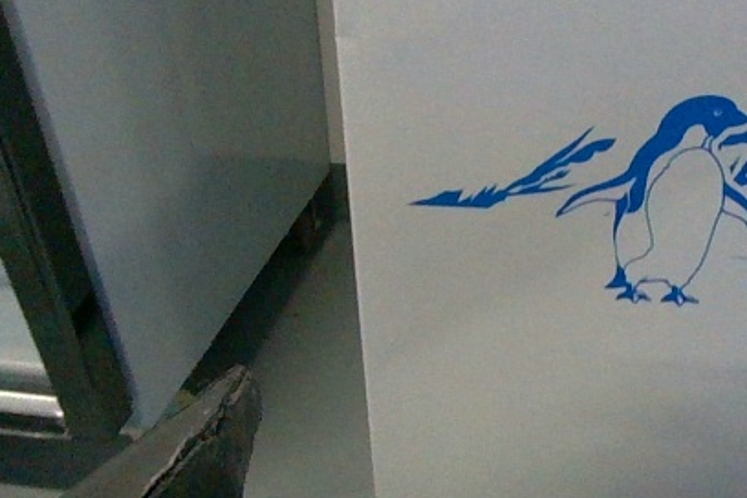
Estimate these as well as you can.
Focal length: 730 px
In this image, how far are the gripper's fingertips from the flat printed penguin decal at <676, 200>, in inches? 11.5 in.
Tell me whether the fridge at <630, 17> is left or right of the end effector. Right.
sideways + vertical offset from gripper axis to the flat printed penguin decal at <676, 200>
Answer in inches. Right by 3.6 in and down by 3.8 in.
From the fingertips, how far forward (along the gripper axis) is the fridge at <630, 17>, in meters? 0.260 m.
